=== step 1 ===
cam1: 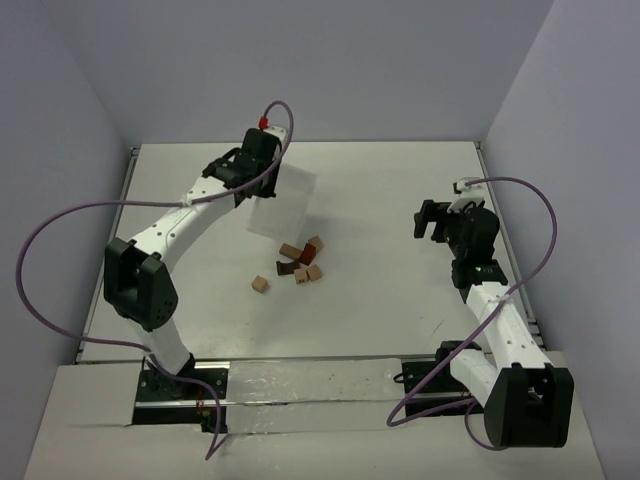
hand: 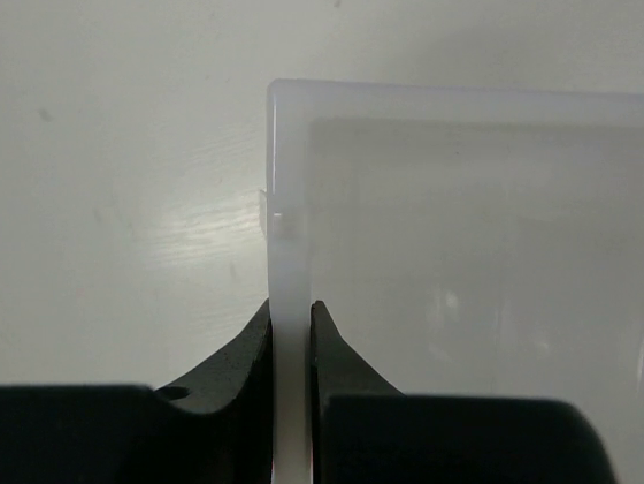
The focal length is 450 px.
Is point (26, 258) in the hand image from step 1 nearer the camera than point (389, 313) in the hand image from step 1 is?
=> no
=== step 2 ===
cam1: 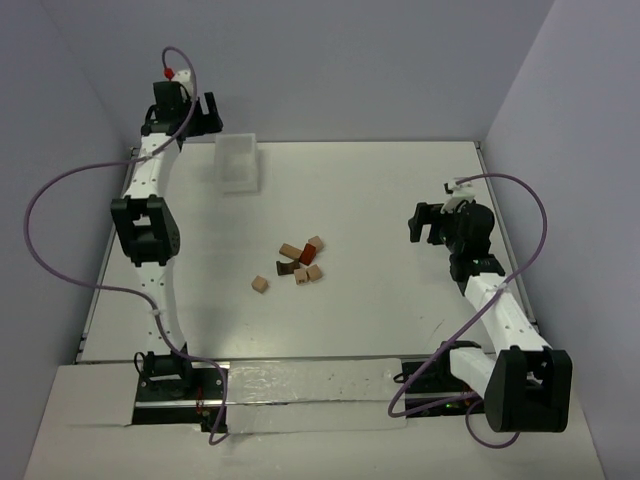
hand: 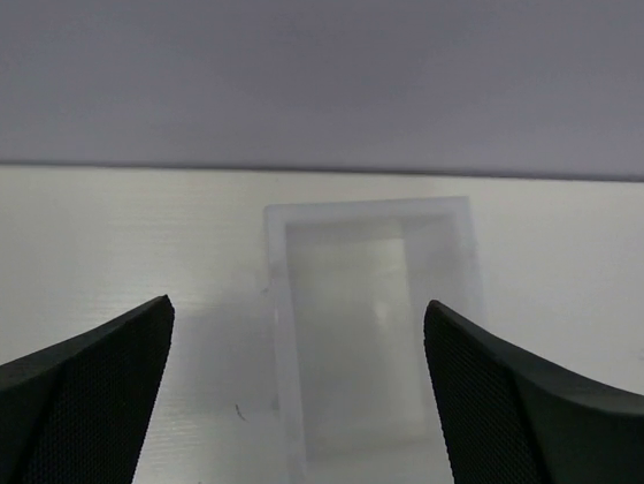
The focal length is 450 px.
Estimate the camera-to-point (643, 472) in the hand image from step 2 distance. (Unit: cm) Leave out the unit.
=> 5.2
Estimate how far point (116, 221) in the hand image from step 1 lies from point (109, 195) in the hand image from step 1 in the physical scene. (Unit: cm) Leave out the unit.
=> 2.1
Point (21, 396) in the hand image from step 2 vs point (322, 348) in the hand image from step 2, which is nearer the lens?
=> point (21, 396) in the hand image from step 2
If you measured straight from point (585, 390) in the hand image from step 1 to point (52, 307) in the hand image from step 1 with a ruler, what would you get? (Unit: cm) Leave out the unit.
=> 41.1
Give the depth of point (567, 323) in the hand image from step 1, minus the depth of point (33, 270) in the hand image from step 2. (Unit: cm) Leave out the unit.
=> 4.3
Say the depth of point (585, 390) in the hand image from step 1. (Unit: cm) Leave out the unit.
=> 31.9
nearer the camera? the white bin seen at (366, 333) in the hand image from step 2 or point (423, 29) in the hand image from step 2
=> point (423, 29) in the hand image from step 2
